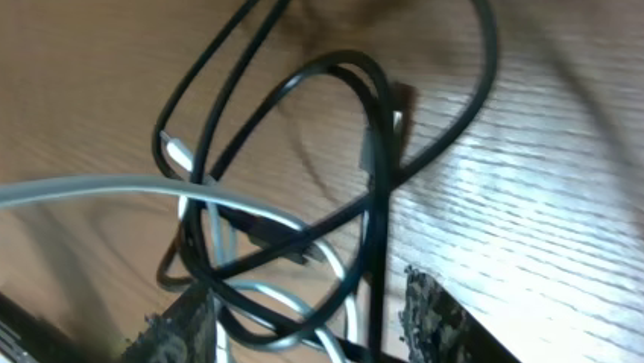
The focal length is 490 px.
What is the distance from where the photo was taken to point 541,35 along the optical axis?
0.166 m

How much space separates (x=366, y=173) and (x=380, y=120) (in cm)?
2.7

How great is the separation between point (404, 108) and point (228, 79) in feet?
0.312

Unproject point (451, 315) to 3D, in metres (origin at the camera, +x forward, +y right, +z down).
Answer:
(0.080, 0.020, 0.021)

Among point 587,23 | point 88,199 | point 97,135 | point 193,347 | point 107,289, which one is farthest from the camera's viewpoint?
point 107,289

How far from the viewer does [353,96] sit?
21.2 cm

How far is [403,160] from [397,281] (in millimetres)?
61

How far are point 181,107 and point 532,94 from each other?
0.599ft

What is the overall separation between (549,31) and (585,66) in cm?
1.6

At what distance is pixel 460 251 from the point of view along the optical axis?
21.1 centimetres

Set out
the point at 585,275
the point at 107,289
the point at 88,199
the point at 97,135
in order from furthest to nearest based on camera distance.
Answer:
the point at 107,289 > the point at 88,199 > the point at 97,135 > the point at 585,275

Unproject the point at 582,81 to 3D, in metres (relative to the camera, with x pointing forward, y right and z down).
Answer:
(0.165, 0.086, -0.033)

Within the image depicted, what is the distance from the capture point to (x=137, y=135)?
0.305 m

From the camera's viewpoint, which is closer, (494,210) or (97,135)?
(494,210)

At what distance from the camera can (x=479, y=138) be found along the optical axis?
0.190m

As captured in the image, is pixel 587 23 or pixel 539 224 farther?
pixel 539 224

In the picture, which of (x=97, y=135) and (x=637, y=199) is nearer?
(x=637, y=199)

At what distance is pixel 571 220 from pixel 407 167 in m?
0.064

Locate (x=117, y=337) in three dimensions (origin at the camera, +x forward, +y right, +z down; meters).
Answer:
(0.416, -0.173, 0.132)

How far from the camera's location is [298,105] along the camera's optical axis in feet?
0.754

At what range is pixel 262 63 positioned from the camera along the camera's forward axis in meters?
0.233

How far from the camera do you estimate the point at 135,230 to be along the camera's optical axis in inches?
13.49

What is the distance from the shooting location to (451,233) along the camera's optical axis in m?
0.210
